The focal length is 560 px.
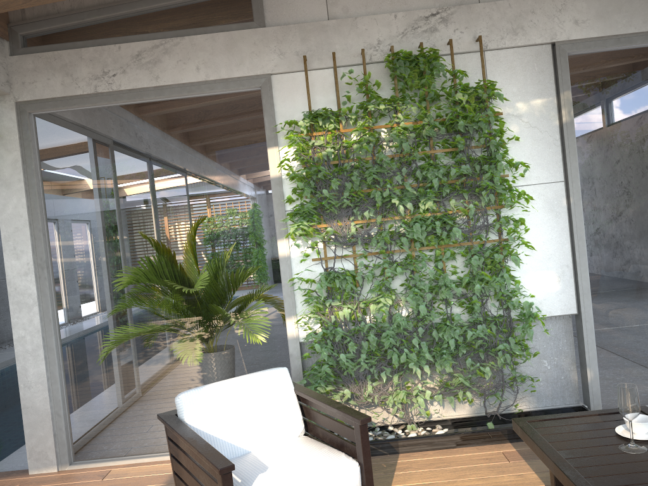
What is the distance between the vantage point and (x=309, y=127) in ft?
12.7

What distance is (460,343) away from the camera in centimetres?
382

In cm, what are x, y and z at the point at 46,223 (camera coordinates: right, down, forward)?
(-200, -14, 404)

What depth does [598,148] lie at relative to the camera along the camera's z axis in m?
3.96

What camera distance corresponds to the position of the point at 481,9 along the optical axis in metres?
3.90

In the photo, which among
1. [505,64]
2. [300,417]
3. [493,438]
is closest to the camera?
[300,417]

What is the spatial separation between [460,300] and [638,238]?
138cm

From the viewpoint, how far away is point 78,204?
403cm

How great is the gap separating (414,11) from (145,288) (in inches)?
107

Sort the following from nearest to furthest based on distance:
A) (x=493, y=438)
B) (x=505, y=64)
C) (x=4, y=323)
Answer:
(x=493, y=438) → (x=505, y=64) → (x=4, y=323)

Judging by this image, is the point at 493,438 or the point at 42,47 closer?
the point at 493,438

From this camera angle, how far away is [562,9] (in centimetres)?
389

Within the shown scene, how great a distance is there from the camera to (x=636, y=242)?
3.97 metres

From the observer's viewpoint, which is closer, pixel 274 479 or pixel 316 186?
pixel 274 479

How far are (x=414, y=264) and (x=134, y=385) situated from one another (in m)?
2.18

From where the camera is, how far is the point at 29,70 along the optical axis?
3.96m

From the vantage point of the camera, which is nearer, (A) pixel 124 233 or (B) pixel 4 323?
(A) pixel 124 233

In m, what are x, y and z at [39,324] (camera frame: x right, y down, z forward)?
(-2.03, 0.58, 4.00)

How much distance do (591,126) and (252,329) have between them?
2.80 metres

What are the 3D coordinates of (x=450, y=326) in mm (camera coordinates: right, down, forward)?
(843, 557, 3727)

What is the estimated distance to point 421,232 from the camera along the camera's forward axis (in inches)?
148

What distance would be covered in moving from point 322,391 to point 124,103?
2454mm

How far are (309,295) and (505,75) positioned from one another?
206 centimetres
